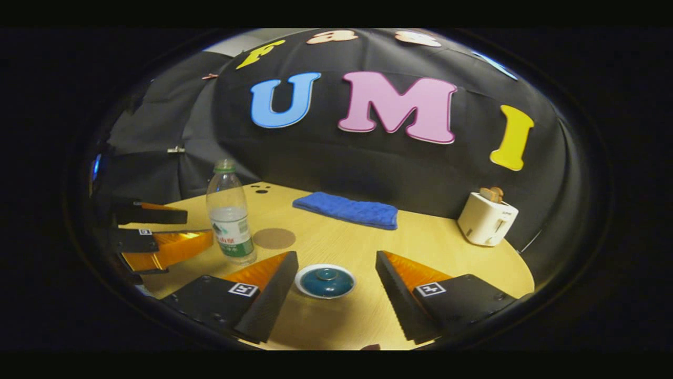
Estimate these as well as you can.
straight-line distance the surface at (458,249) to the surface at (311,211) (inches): 19.2
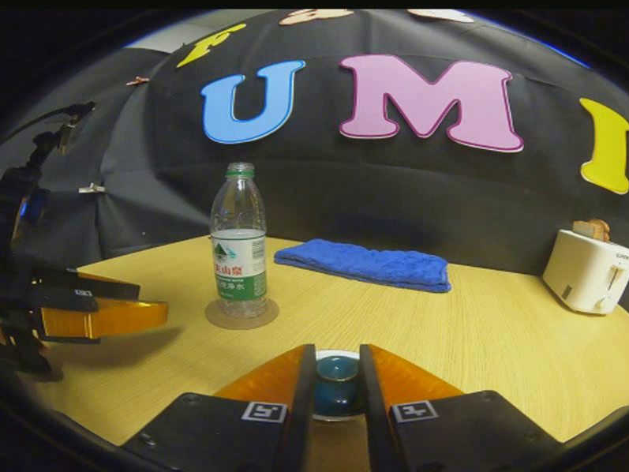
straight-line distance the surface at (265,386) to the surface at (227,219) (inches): 8.3
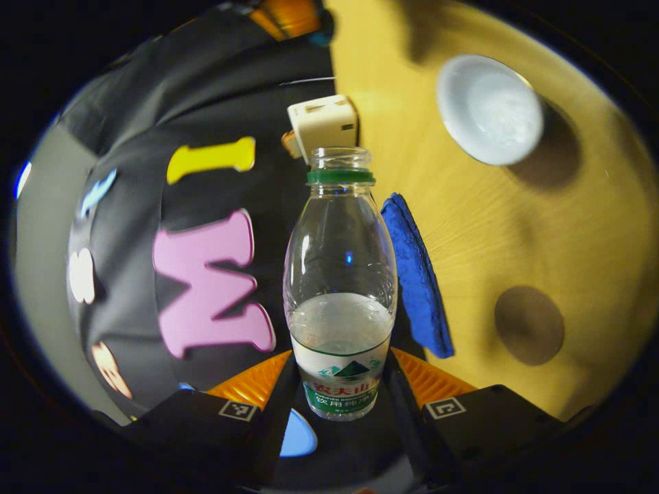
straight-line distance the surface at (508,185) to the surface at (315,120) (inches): 16.6
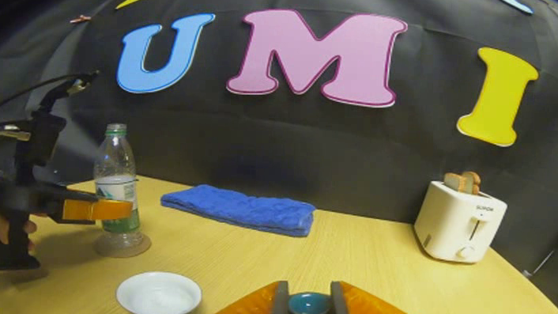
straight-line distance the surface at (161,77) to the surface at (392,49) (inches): 24.6
